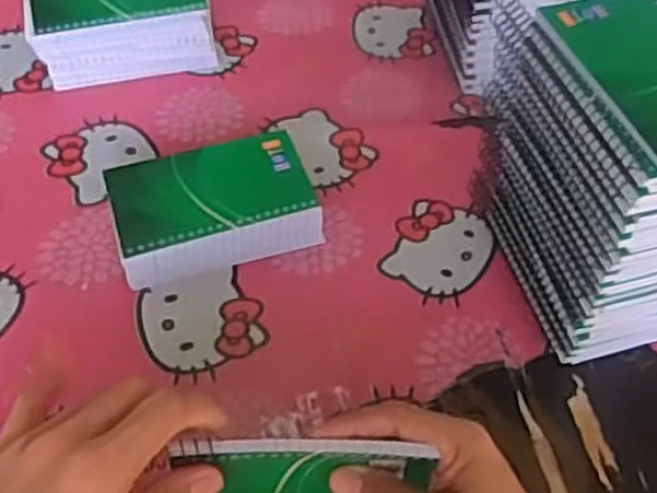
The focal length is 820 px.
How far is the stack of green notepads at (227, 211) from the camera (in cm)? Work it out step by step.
Endpoints: (115, 233), (313, 186)
True size ≈ 13.9 cm
Size in the image = sqrt((313 - 115)^2 + (233 - 186)^2) = 204 px
Distance = focal length * true size / size in the image = 820 * 13.9 / 204 = 55.9 cm
